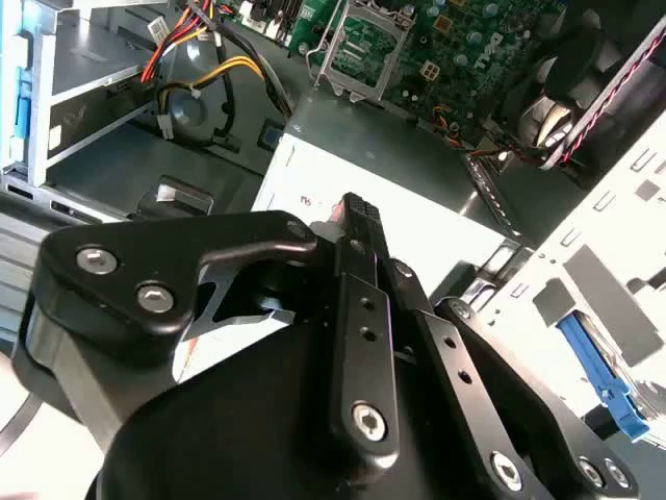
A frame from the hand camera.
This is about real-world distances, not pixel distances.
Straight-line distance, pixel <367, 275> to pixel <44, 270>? 0.073 m
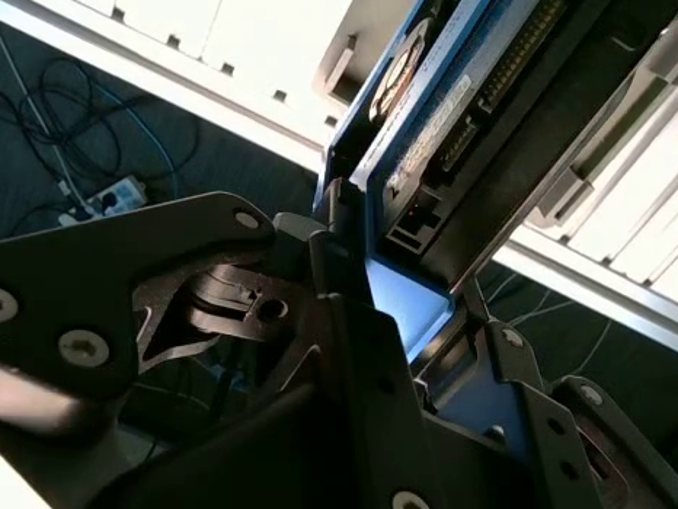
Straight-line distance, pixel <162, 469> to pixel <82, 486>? 0.010 m
